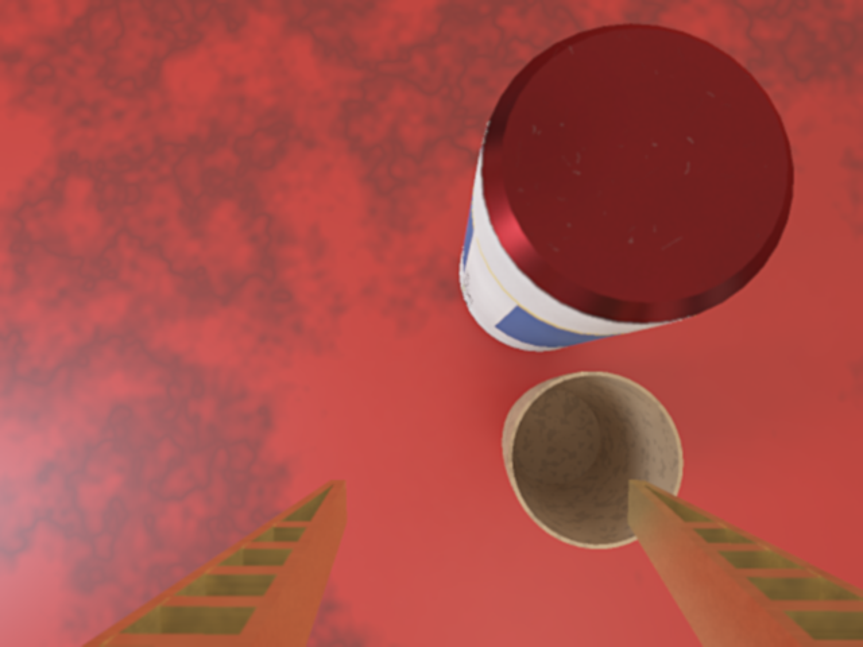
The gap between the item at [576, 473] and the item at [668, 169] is 9 millimetres.
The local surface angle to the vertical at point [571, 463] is 90°.
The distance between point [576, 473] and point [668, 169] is 143 millimetres.
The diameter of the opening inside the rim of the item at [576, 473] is 50 millimetres.
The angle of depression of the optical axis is 84°.
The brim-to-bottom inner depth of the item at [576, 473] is 59 millimetres.
